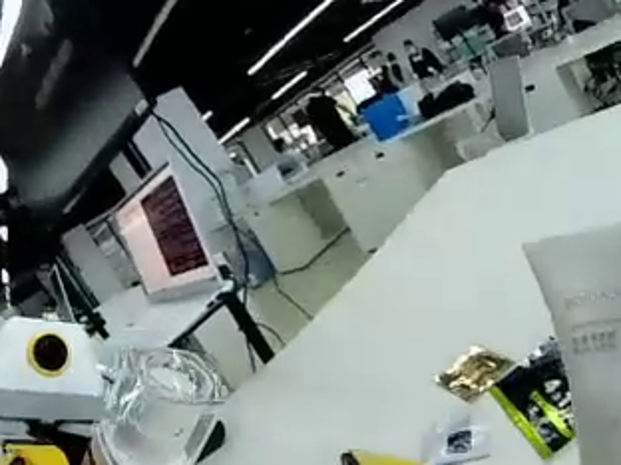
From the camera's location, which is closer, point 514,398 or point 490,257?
point 514,398

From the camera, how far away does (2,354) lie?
18.3cm

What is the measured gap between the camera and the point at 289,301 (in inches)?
134.34

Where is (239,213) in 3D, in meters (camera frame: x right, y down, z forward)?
(-0.711, -0.192, 4.220)

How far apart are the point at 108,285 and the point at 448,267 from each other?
14.043 ft

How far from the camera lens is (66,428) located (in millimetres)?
191

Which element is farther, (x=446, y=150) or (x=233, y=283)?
(x=446, y=150)

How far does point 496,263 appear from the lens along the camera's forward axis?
0.57 meters

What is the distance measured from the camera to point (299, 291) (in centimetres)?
348.9

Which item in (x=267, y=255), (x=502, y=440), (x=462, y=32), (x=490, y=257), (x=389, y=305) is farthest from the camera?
(x=462, y=32)

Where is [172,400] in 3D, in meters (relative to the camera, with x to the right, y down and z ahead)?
(-0.035, 0.045, 0.101)

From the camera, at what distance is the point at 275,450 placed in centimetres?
43.5

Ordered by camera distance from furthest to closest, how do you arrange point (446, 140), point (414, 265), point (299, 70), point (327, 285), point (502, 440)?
point (299, 70)
point (327, 285)
point (446, 140)
point (414, 265)
point (502, 440)

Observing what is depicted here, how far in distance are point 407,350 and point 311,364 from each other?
0.16 meters

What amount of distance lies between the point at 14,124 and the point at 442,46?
582.6 cm

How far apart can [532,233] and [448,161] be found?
2.47m

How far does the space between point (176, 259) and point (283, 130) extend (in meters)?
4.95

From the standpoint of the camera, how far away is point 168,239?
2.590ft

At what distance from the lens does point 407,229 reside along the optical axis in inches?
36.75

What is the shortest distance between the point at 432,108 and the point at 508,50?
1529mm

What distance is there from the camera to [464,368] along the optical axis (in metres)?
0.40

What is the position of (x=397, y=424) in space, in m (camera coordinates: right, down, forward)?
(0.096, 0.183, 0.382)

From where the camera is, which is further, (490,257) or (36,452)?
(490,257)
